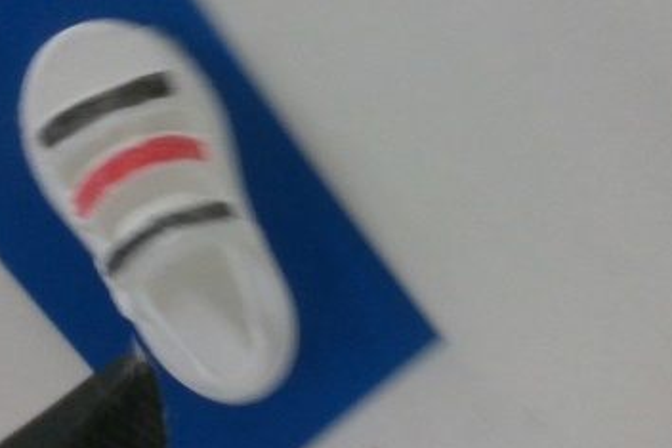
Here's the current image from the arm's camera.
### Which way must you shift to be aligned with the shoe located at <149, 208>: left or right?
left

### Forward gap along the tool axis between gripper tips and the shoe located at <149, 208> (cm)? Leave out the unit.
13.9

